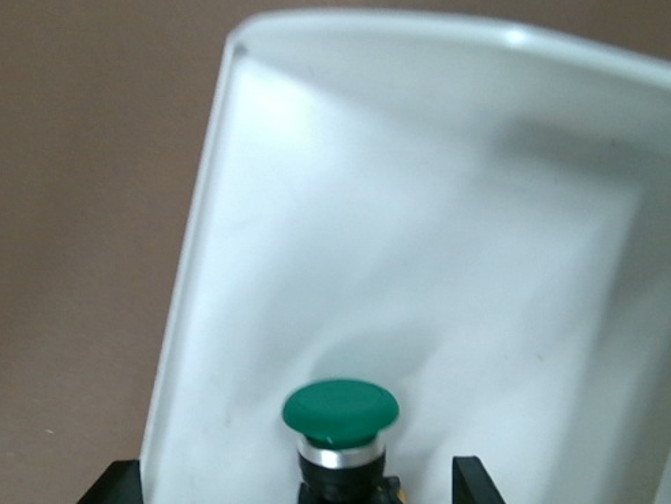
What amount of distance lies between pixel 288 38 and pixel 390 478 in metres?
0.167

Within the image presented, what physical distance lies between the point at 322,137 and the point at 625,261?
0.128 metres

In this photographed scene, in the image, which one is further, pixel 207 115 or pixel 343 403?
pixel 207 115

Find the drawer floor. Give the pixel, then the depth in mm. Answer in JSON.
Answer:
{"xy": [438, 220], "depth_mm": 211}

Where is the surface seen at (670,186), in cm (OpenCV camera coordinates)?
(12.6, -2.4, 19.9)

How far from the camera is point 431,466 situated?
0.714 ft

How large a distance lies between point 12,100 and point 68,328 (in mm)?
118

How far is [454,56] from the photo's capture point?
18.0cm

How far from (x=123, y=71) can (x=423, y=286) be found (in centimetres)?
18.3

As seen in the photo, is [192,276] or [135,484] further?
[192,276]

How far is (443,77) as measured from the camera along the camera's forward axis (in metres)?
0.192

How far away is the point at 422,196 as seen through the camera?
0.211 meters

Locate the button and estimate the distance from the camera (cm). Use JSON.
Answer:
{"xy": [343, 418], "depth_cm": 17.1}

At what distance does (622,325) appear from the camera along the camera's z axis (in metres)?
0.207

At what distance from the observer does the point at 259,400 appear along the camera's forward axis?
217mm

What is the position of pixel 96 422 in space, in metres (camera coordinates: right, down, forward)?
(-0.129, 0.092, 0.278)

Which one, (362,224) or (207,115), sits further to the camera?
(207,115)

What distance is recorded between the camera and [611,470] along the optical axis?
0.685ft

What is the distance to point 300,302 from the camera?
0.213 metres
